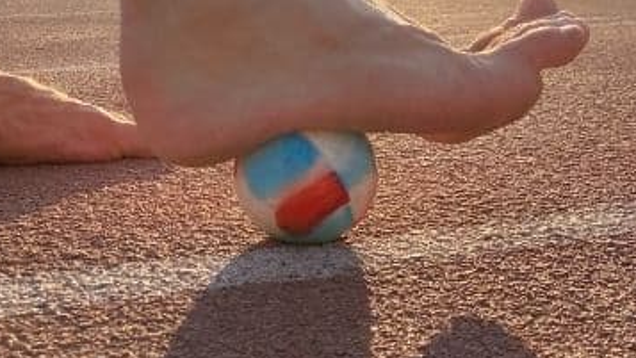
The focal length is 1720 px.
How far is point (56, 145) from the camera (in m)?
1.16
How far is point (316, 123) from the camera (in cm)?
90.3
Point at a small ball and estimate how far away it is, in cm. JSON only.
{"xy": [307, 184], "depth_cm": 91.1}
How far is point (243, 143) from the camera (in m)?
0.90
